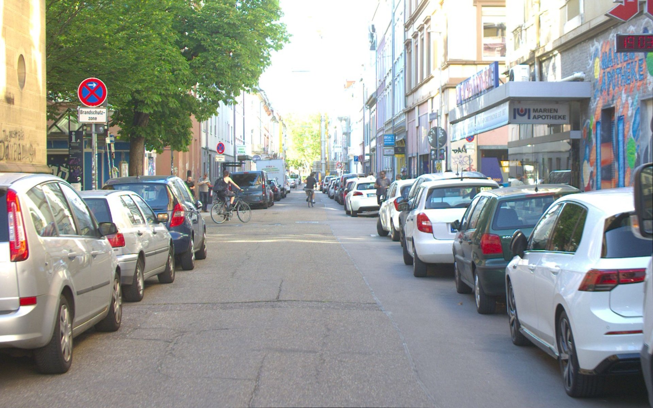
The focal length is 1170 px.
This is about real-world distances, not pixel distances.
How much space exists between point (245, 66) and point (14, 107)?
1686 centimetres

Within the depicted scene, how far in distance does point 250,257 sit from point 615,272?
47.2 ft

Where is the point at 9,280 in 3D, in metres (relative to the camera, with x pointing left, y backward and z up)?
(2.28, -8.42, -0.58)

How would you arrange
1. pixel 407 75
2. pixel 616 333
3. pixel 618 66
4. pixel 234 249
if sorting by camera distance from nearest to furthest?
pixel 616 333
pixel 618 66
pixel 234 249
pixel 407 75

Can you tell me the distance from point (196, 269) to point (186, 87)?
20.3 metres

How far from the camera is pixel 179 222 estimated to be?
1877 centimetres

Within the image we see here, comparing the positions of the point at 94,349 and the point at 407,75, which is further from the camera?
the point at 407,75

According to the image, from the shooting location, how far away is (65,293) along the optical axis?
882cm

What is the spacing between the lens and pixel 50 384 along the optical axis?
8636 millimetres

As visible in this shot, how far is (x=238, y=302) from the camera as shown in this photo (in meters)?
14.2

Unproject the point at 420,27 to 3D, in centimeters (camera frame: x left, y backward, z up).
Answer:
(-511, -6190, 908)

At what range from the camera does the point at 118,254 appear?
11.4m

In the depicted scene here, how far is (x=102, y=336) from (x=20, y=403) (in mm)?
3230

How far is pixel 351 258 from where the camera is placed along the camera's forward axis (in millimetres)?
21400

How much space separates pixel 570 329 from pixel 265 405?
2.40m

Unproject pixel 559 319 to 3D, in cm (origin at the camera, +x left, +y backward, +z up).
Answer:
(-178, -882, -90)

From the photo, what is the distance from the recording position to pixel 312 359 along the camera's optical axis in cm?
975

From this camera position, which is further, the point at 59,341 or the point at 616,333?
the point at 59,341

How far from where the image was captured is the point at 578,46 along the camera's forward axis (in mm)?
24865

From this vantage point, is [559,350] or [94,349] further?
[94,349]

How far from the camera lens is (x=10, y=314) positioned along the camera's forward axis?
8.45m

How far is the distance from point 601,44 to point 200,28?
20088mm

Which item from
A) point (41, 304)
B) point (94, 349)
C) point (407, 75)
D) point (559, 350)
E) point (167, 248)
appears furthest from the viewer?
point (407, 75)
